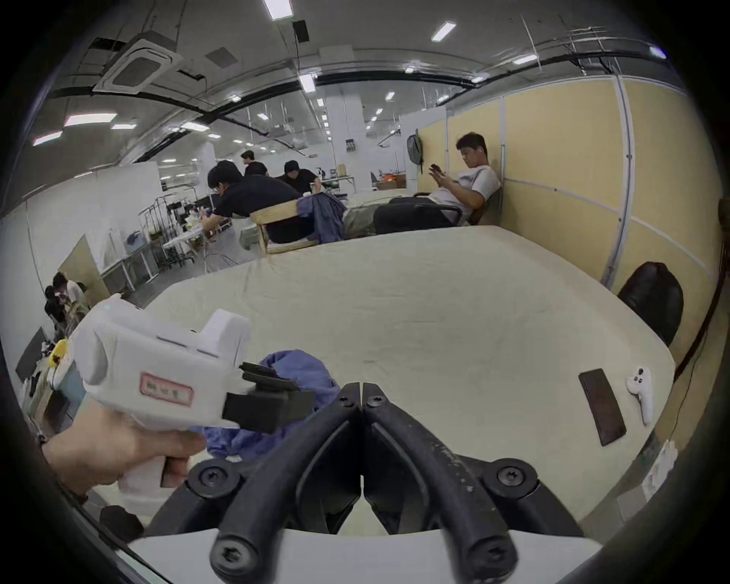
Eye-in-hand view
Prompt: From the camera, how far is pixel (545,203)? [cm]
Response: 90.6 centimeters

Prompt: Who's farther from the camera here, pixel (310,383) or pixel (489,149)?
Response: Pixel (489,149)

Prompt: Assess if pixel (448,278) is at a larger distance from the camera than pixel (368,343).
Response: Yes

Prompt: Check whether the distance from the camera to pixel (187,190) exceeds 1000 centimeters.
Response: No

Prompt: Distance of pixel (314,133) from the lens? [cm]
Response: 573.0 centimeters

